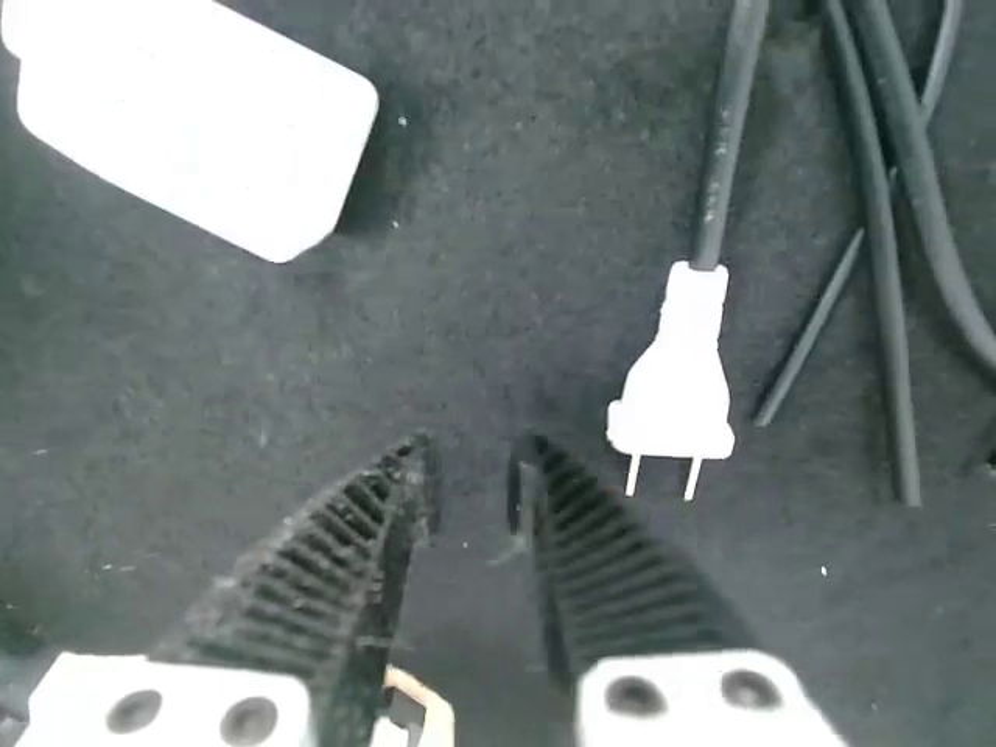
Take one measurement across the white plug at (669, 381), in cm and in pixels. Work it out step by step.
Actual size ≈ 2.0 cm
Edges: (626, 381), (725, 381)
Size in the image = 725 − 626 = 99 px
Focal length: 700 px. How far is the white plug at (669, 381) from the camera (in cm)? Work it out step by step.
Depth = focal length × actual size ÷ size in the image = 700 × 2.0 ÷ 99 = 14.1 cm
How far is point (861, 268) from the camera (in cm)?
13.4
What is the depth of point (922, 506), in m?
0.16
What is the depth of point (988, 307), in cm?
13.7
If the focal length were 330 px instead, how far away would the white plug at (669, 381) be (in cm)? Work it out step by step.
Depth = focal length × actual size ÷ size in the image = 330 × 2.0 ÷ 99 = 6.7 cm
